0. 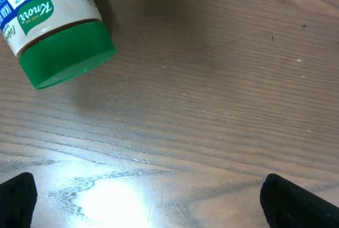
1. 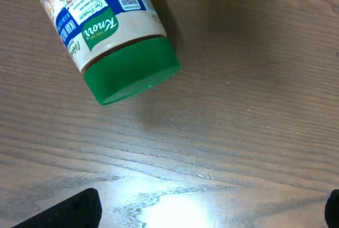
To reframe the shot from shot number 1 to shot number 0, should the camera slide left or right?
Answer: right
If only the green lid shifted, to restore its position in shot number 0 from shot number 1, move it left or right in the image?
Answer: left
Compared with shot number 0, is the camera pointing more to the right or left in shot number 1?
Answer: left
